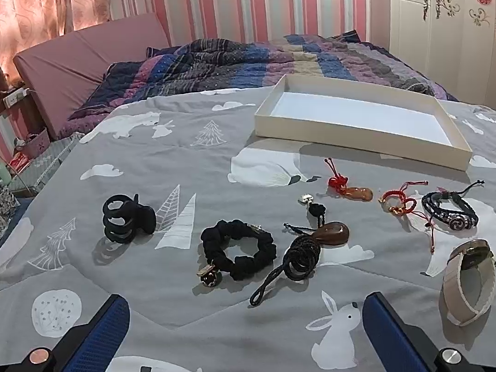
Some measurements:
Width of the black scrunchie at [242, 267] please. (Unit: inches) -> 2.3
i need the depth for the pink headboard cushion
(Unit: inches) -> 50.5
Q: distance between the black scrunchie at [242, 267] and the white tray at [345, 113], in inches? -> 14.5
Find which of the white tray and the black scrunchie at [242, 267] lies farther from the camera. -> white tray
